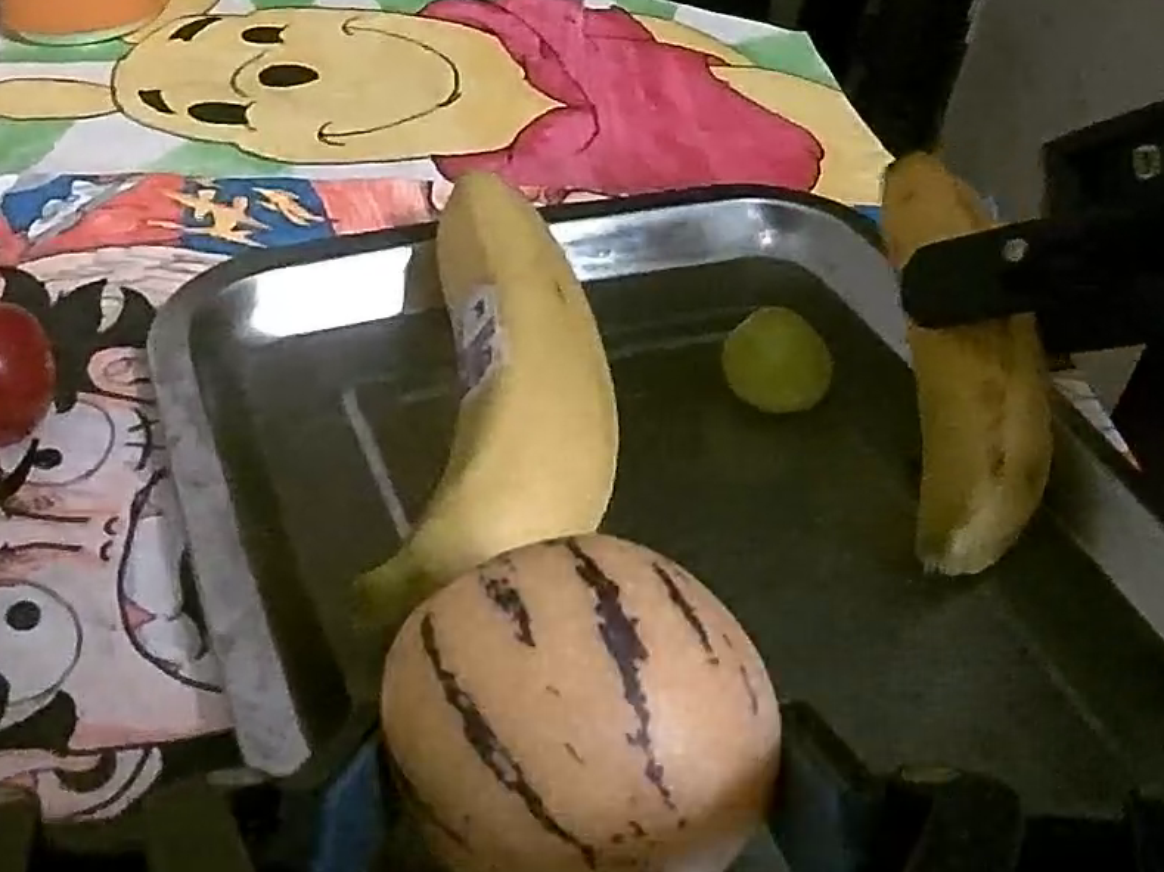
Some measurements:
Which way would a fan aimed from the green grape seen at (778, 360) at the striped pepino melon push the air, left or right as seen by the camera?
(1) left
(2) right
(1)

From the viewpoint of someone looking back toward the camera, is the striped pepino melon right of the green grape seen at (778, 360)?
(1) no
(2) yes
(2)

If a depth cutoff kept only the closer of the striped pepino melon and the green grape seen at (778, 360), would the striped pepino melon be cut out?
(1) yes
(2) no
(2)

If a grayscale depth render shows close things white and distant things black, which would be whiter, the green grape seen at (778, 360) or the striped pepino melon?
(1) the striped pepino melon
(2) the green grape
(1)

